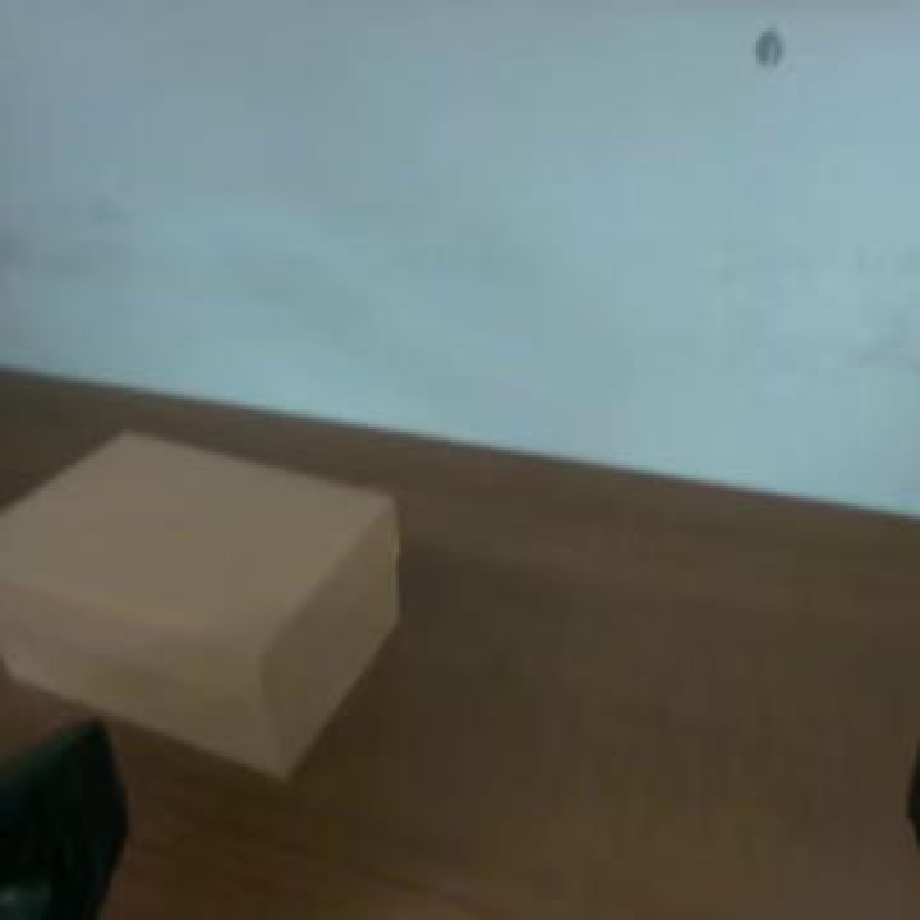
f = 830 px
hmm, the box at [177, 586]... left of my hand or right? left
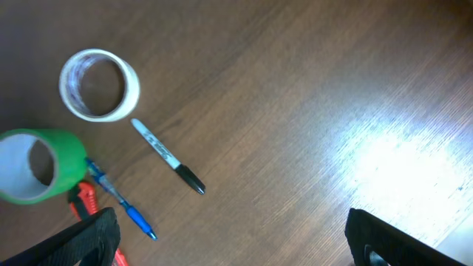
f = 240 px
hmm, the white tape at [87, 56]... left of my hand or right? left
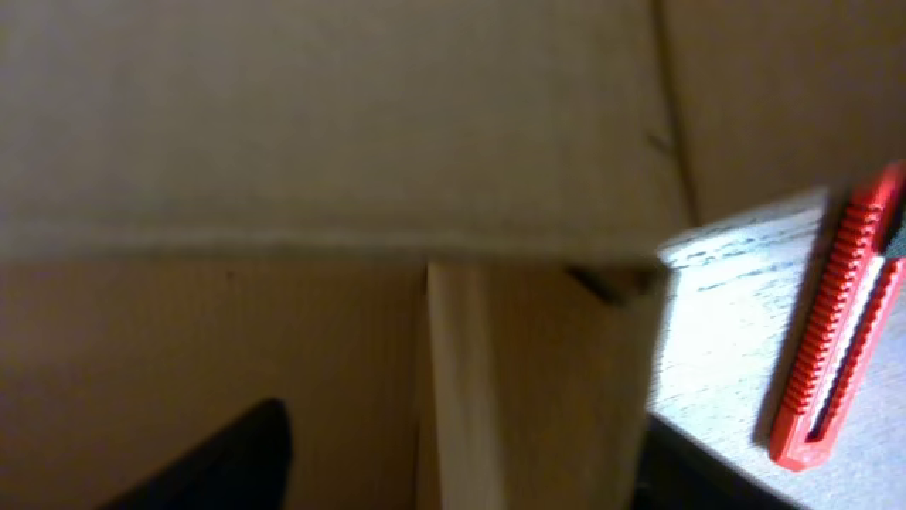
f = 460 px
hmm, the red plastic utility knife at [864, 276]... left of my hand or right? right
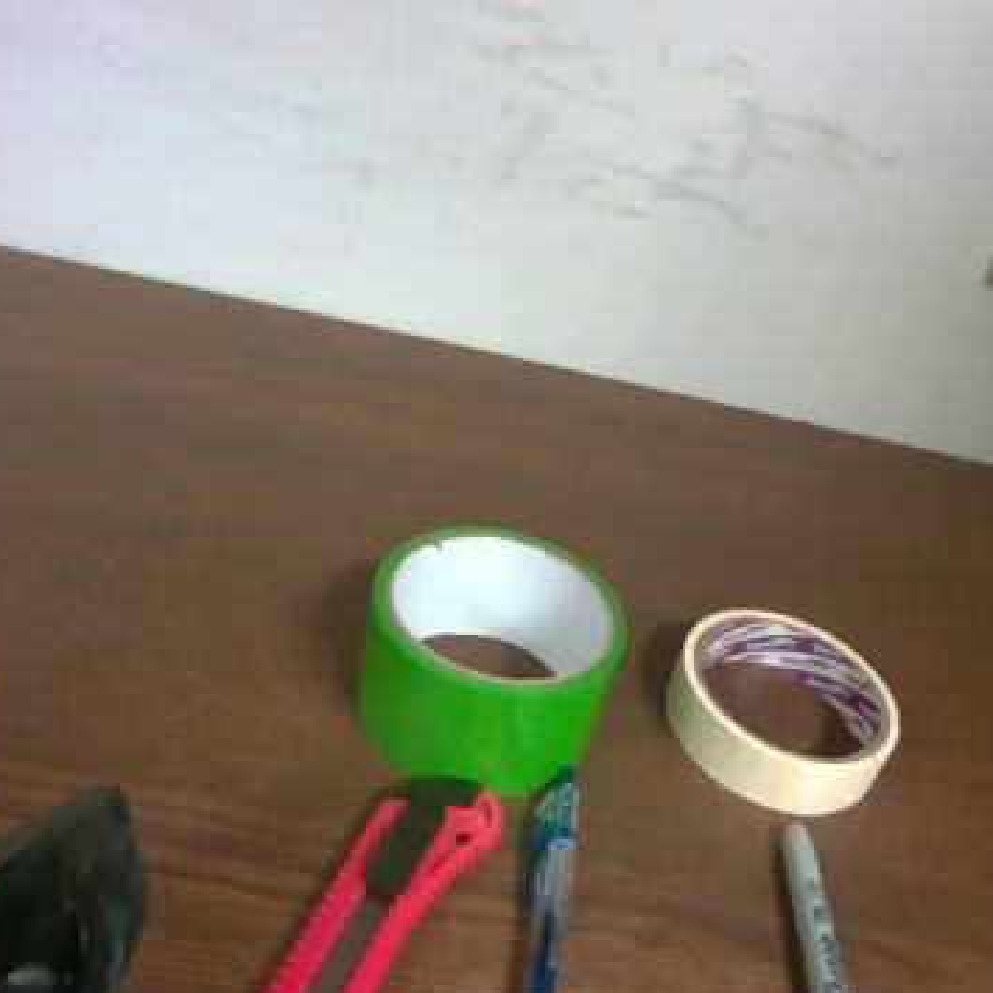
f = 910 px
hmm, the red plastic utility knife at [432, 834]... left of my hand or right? left
